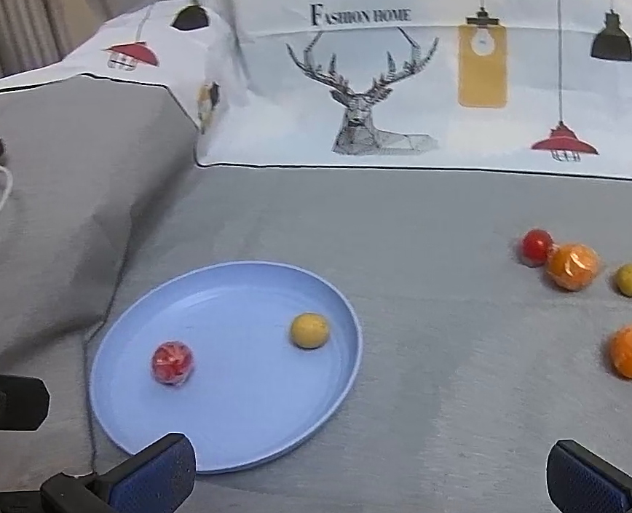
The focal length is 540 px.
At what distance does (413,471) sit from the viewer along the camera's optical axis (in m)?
0.306

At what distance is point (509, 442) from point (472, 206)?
0.904ft

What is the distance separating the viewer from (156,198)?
1.808ft

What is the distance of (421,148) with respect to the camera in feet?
2.065

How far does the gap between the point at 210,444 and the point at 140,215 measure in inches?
10.38

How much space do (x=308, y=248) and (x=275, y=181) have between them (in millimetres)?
137

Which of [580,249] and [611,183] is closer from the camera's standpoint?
[580,249]

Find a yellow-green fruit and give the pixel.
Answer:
(309,330)

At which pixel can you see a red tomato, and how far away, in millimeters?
(535,247), 439 millimeters

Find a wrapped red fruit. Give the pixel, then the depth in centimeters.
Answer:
[173, 363], 37.2 centimeters

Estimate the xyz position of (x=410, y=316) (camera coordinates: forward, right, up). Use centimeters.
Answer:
(41.7, 7.3, -4.7)

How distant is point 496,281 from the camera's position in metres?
0.436

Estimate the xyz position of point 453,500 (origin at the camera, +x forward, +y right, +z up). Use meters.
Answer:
(0.285, 0.078, -0.141)

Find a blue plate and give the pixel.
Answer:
(261,438)

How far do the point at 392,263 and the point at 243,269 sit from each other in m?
0.129

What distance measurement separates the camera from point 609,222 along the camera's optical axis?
0.476 m

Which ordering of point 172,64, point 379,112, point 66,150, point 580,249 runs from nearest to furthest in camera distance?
point 580,249 → point 66,150 → point 172,64 → point 379,112

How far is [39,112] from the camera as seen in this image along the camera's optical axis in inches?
19.03

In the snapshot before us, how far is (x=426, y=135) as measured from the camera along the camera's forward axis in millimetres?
645

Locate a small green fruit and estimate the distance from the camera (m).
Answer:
(630, 279), 0.391 m

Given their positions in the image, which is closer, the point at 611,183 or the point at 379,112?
the point at 611,183

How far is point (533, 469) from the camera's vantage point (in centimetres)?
29.1
